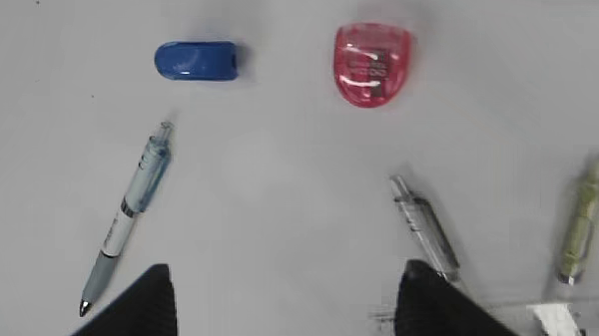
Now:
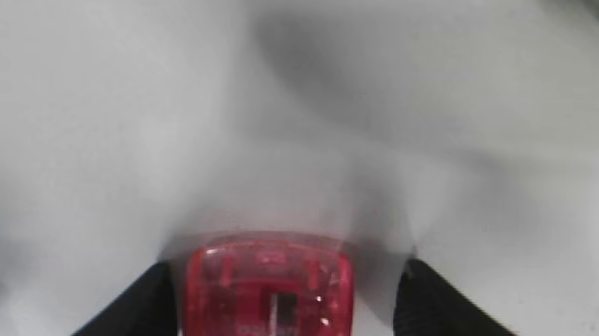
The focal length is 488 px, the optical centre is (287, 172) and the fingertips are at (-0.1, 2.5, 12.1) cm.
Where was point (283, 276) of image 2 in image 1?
[379, 36]
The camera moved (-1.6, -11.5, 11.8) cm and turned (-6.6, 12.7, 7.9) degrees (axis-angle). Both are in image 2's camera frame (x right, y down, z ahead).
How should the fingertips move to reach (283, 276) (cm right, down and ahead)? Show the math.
Match in image 1: (379, 36)
Lens distortion: small
With the camera's turn undone = (379, 36) rotated by (6.6, -12.7, -7.9) degrees = (247, -29)
Shift in y = -29 - 276 = -305 px
Pixels from centre = -29 - 172 = -201 px
Depth = (focal length * move down - pixels from centre * move ahead) / shift = (488 * (-11.5) - (-201) * 11.8) / (-305) = (-5612 - (-2371.8)) / (-305) = -3240.2 / (-305) = 10.6 cm
Right of the camera = (x - centre x) * depth / focal length = (283 - 287) * 10.6 / 488 = -0.1 cm
Down from the camera = (y - centre y) * depth / focal length = (276 - 172) * 10.6 / 488 = 2.3 cm
Offset = (right, down, depth) - fingertips = (-0.1, 2.3, 10.6) - (-0.1, 2.5, 12.1) = (0.0, -0.2, -1.5) cm
Between the fingers? yes
